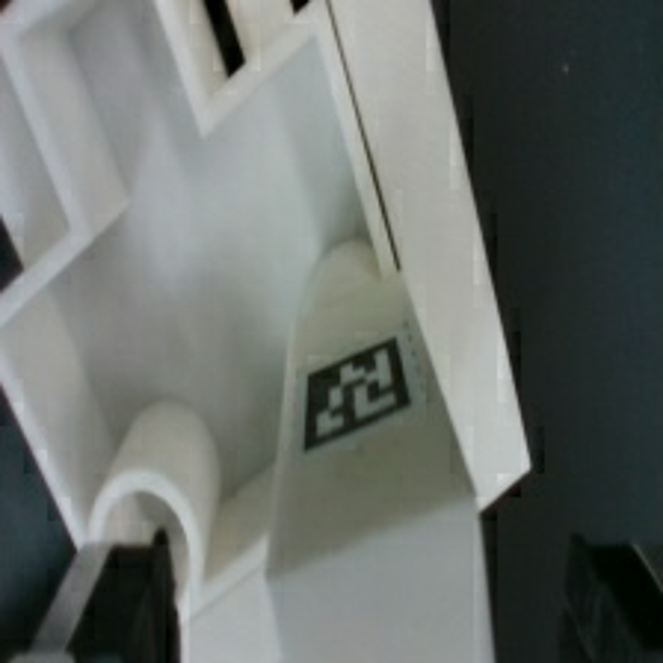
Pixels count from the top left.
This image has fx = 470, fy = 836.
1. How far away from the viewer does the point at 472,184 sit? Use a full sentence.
Relative to the camera, the point at 472,184 sits at a depth of 14.6 cm.
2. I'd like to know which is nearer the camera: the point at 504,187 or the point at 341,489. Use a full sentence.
Looking at the point at 504,187 and the point at 341,489, what sits nearer the lens is the point at 341,489.
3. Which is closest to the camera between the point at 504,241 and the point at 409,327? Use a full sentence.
Comparing how far the point at 504,241 and the point at 409,327 are from the camera, the nearer is the point at 409,327.
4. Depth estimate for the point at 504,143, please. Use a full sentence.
In this image, the depth of the point at 504,143 is roughly 14.4 cm.
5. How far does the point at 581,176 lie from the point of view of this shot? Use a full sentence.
In camera coordinates, the point at 581,176 has a depth of 14.7 cm.
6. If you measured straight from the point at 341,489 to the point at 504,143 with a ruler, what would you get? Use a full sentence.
The estimated distance from the point at 504,143 to the point at 341,489 is 9.8 cm.
